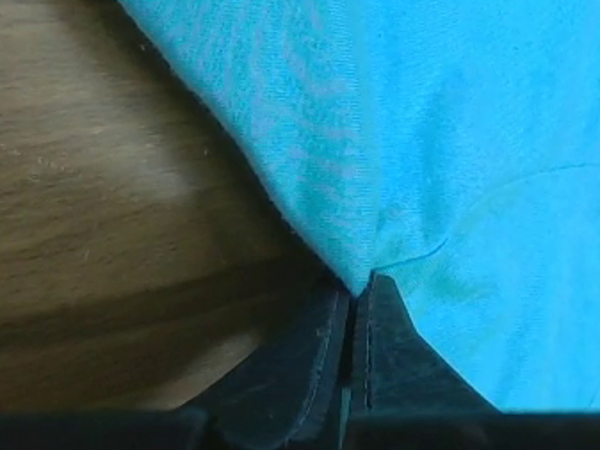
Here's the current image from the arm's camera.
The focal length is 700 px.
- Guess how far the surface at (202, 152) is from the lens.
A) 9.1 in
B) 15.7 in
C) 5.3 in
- C) 5.3 in
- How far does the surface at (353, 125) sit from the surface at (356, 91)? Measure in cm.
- 0.7 cm.
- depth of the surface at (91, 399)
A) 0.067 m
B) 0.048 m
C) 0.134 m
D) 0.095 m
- C) 0.134 m
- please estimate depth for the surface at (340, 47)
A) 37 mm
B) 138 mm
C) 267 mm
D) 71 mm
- B) 138 mm
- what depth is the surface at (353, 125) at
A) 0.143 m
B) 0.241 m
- A) 0.143 m
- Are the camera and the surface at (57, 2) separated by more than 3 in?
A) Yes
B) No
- A) Yes
